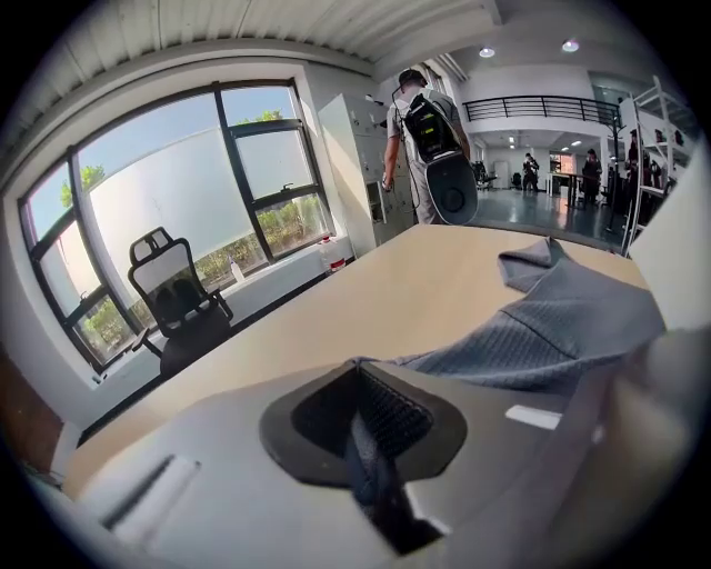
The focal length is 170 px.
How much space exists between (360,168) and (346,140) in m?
0.327

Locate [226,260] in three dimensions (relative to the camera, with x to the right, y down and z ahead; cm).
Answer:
(-134.3, -21.9, 152.5)

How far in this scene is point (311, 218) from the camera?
6.770 ft

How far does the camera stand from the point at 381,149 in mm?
1498

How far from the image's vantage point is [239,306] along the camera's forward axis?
1439 mm

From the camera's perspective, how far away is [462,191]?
93.4 centimetres

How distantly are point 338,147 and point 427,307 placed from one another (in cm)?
189.3

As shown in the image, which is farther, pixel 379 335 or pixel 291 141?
pixel 291 141

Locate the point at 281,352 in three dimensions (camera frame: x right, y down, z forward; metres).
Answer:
(-0.072, 0.072, 0.154)

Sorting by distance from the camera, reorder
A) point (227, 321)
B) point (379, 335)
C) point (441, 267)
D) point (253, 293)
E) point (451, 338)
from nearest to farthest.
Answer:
point (451, 338) → point (379, 335) → point (441, 267) → point (227, 321) → point (253, 293)

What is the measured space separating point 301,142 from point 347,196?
0.932 metres

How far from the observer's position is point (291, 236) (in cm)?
193.9

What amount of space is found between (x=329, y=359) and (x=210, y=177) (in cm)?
204.2

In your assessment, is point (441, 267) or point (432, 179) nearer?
point (441, 267)

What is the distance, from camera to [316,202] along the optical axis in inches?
80.12

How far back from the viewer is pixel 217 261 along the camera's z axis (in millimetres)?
1465

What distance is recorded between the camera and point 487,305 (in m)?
0.143
